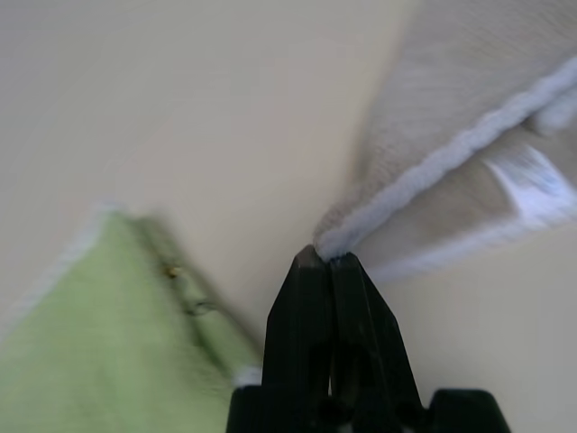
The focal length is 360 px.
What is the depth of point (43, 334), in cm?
19.3
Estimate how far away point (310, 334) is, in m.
0.075
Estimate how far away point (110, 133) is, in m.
0.313
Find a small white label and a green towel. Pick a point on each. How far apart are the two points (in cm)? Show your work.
Small white label: at (539, 191), depth ≈ 15.2 cm
Green towel: at (106, 356), depth ≈ 17.4 cm
Offset in the image plane ≈ 21.2 cm
Depth offset = 17.4 − 15.2 = 2.2 cm
Distance = √(offset in the image plane² + depth offset²) = √(21.2² + 2.2²) = 21.3 cm
